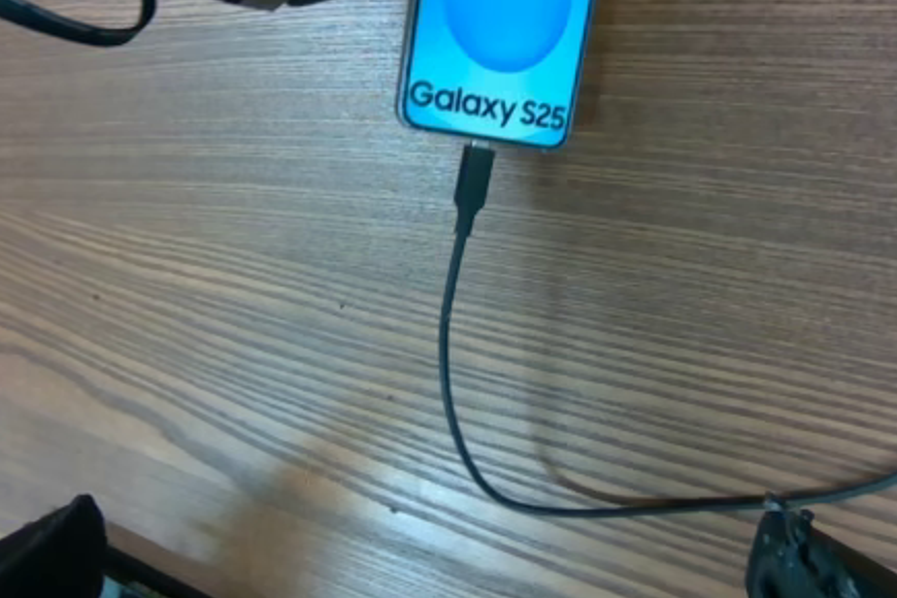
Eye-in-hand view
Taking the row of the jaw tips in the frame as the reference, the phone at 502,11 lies above it.
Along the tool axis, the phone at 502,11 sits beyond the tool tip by 190 mm.
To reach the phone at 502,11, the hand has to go right.
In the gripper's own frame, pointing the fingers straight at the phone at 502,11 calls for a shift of 25 mm right and 65 mm up.
